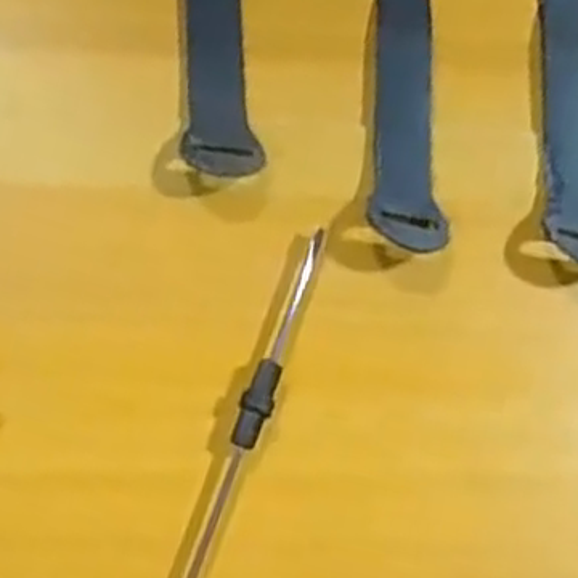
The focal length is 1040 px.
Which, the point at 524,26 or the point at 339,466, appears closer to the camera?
the point at 339,466

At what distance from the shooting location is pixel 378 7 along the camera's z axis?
36.5 cm

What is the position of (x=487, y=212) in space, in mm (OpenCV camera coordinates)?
(65, -25, 347)

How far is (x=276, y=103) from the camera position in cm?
34.9

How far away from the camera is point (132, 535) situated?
0.305 meters

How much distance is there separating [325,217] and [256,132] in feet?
0.122

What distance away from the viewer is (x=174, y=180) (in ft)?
1.101

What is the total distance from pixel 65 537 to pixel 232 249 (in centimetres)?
10.0

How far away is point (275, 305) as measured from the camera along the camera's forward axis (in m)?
0.328

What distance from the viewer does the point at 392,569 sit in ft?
1.014

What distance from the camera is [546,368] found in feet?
1.103

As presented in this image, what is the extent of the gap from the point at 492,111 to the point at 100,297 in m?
0.148

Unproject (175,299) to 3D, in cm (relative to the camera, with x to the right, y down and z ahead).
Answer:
(-3.6, 0.3, 32.6)

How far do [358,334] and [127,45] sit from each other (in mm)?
127

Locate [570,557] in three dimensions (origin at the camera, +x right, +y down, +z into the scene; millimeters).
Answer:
(82, 78, 322)

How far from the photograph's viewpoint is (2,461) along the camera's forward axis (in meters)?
0.307

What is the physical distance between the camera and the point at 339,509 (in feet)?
1.024

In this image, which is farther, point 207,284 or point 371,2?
point 371,2

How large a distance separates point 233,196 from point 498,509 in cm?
12.4

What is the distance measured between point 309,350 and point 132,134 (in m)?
0.092
